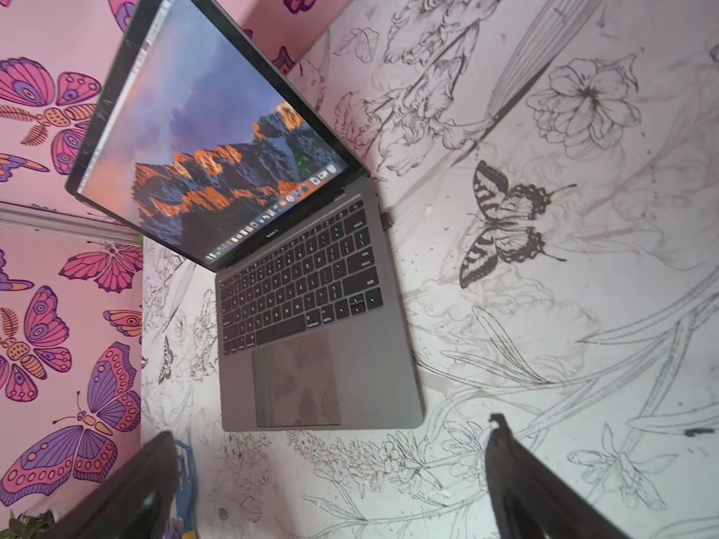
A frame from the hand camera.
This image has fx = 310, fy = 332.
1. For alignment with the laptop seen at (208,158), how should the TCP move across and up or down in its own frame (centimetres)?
Left by 12.2 cm / up by 4.3 cm
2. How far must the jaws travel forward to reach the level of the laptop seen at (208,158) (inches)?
Approx. 10.3 in
